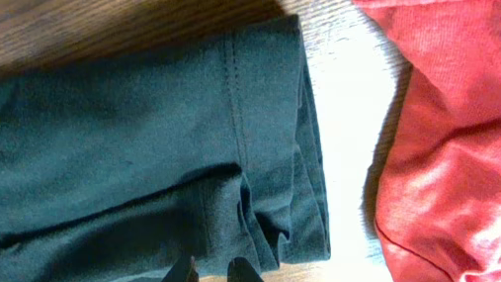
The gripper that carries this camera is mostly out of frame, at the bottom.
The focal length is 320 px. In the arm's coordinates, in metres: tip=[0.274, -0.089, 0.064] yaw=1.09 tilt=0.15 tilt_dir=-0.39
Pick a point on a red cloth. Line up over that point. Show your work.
Red cloth: pixel (455, 195)
Spot straight below the gripper: (210, 158)
Offset right in the picture: about 0.107 m
Offset up in the picture: about -0.008 m
Picture right, in the arm's axes = (cos(yaw), sin(yaw)) = (cos(1.09), sin(1.09)) = (0.462, 0.887)
Picture up, in the arm's axes = (-sin(yaw), cos(yaw)) = (-0.887, 0.462)
Move = offset right * picture right + offset up * picture up = 0.107 * (0.462, 0.887) + (-0.008) * (-0.887, 0.462) = (0.057, 0.091) m
Target = tip + move = (0.274, -0.089) + (0.057, 0.091) = (0.331, 0.002) m
Length of the move = sqrt(0.057^2 + 0.091^2) = 0.107 m
Lined up already (within 0.02 m)? 0.107 >= 0.02, so no
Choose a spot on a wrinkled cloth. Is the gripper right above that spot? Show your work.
Wrinkled cloth: pixel (106, 166)
Spot straight below the gripper: (210, 158)
Offset right in the picture: about -0.047 m
Offset up in the picture: about -0.004 m
Picture right, in the arm's axes = (cos(yaw), sin(yaw)) = (cos(1.09), sin(1.09)) = (0.462, 0.887)
Picture up, in the arm's axes = (-sin(yaw), cos(yaw)) = (-0.887, 0.462)
Move = offset right * picture right + offset up * picture up = -0.047 * (0.462, 0.887) + (-0.004) * (-0.887, 0.462) = (-0.018, -0.044) m
Target = tip + move = (0.274, -0.089) + (-0.018, -0.044) = (0.256, -0.133) m
Length of the move = sqrt((-0.018)^2 + (-0.044)^2) = 0.048 m
Lined up (within 0.02 m)? 0.048 >= 0.02, so no
